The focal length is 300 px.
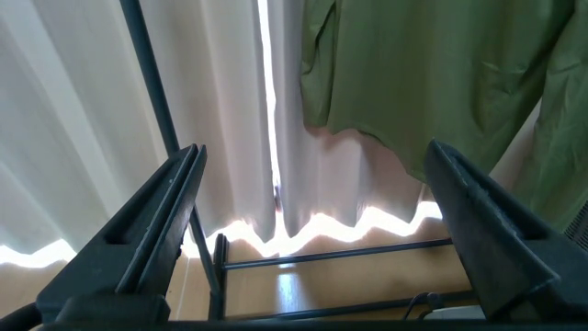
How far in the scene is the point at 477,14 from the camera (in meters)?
0.371

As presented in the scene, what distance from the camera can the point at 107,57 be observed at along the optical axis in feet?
2.008

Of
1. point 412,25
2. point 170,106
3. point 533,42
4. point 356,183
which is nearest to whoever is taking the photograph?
point 533,42

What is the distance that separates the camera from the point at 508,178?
1.579 feet

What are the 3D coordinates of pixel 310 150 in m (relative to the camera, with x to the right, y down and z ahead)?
(0.060, -0.039, 0.778)

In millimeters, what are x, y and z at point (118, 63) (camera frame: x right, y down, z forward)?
(-353, -213, 626)

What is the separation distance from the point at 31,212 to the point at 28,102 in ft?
1.177

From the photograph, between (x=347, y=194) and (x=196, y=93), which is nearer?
(x=196, y=93)

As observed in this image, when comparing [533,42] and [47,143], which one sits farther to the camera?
[47,143]

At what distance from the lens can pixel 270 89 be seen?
2.148ft

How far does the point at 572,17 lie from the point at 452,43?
124 millimetres

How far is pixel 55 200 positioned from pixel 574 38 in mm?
1078

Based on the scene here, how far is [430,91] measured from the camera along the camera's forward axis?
0.452 meters

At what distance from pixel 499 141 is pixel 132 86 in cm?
70.1

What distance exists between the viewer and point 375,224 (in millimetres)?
940

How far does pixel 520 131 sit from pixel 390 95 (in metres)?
0.205

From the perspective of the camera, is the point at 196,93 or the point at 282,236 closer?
the point at 196,93

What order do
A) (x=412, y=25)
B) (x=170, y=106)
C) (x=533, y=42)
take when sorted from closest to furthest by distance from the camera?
(x=533, y=42) → (x=412, y=25) → (x=170, y=106)

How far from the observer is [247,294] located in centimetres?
80.1

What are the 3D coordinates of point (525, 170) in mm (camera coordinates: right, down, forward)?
(327, 7, 403)

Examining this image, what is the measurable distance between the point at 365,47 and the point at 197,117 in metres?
0.405

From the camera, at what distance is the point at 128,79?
25.53 inches

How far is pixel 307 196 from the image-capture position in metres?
0.870
